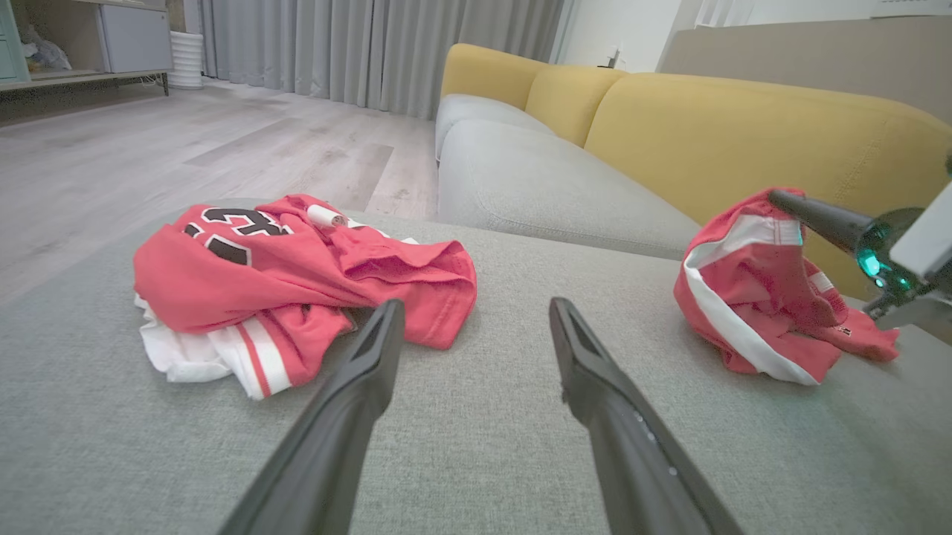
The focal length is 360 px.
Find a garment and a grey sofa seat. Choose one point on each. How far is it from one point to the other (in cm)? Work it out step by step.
Garment: pixel (761, 303), depth: about 29.4 cm
Grey sofa seat: pixel (526, 186), depth: about 71.9 cm
Difference in the image plane: about 25.0 cm
Depth difference = 71.9 - 29.4 = 42.5 cm
Distance = sqrt(difference in the image plane^2 + depth difference^2) = sqrt(25.0^2 + 42.5^2) = 49.3 cm
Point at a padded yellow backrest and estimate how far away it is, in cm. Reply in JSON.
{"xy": [712, 138], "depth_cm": 88.5}
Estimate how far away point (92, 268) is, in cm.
26.3
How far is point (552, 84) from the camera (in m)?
2.109
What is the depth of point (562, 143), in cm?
132.5
